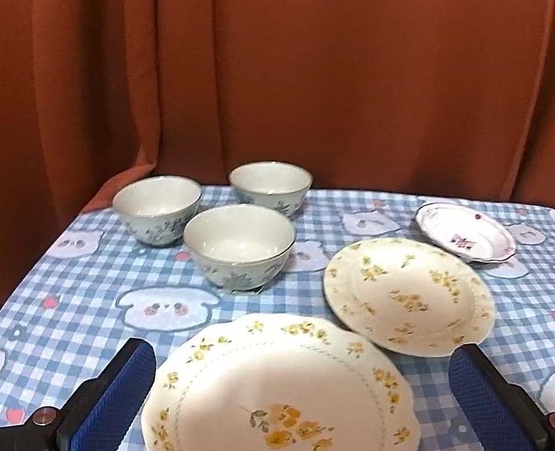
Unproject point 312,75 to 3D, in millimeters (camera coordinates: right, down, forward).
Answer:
(56, -251, 550)

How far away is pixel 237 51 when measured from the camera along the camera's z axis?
0.53m

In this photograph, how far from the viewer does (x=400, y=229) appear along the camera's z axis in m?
0.56

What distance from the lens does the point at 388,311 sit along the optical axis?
0.38m

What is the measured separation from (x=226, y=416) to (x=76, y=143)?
560mm

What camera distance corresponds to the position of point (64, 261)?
17.40 inches

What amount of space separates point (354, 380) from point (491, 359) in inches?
6.84

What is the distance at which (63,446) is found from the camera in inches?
2.27

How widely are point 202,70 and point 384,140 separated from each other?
342 millimetres

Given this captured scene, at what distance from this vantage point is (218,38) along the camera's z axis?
51.0cm

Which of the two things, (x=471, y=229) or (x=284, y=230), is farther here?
(x=471, y=229)

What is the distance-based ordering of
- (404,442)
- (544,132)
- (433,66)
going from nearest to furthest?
(404,442) < (433,66) < (544,132)

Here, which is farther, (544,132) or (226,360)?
(544,132)

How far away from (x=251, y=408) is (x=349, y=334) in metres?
0.11

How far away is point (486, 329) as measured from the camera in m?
0.32

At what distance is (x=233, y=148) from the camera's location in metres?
0.63

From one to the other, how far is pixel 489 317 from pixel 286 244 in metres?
0.25

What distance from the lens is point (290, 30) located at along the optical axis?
1.662 ft

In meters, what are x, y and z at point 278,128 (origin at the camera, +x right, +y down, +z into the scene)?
(0.001, -0.170, 0.606)

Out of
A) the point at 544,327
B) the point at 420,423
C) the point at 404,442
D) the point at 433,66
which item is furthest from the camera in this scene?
the point at 433,66

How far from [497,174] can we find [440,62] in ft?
0.90

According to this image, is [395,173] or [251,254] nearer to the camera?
[251,254]

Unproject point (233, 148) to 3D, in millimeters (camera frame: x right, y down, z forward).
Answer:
(-79, -139, 624)
